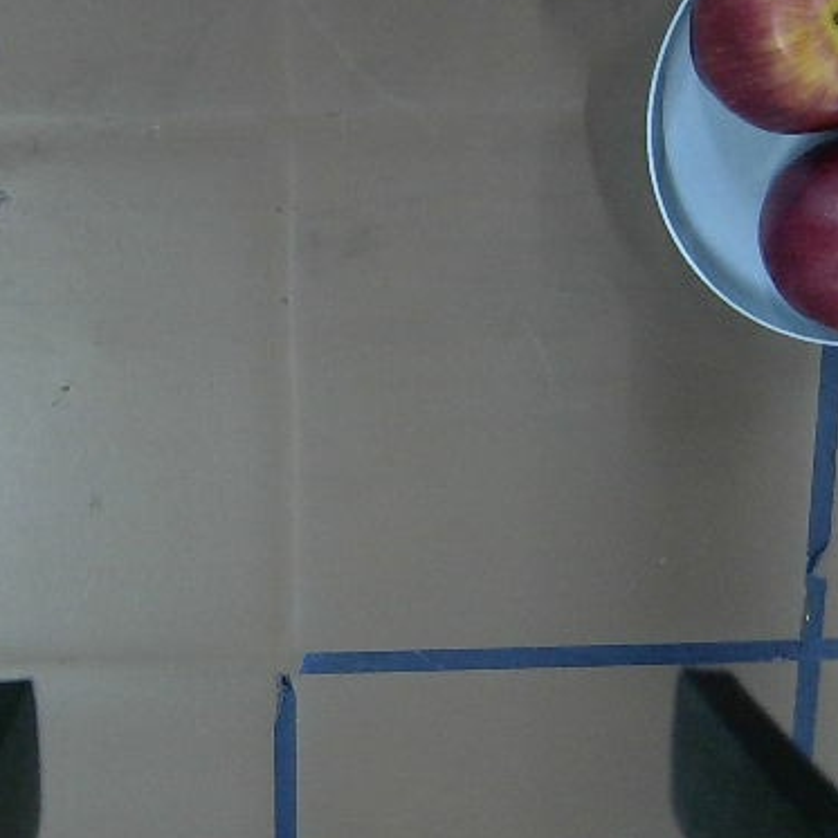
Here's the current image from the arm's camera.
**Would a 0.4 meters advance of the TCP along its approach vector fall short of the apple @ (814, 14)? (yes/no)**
No

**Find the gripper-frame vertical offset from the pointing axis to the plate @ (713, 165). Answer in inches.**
3.8 inches up

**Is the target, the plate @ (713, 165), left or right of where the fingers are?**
Right

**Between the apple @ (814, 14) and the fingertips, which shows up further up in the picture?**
The apple @ (814, 14)

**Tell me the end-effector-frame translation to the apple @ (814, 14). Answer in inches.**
6.7 inches right, 5.6 inches up, 8.3 inches forward

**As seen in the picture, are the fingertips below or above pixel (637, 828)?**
Above

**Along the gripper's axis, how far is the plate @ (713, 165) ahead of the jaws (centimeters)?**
About 27.5 centimeters

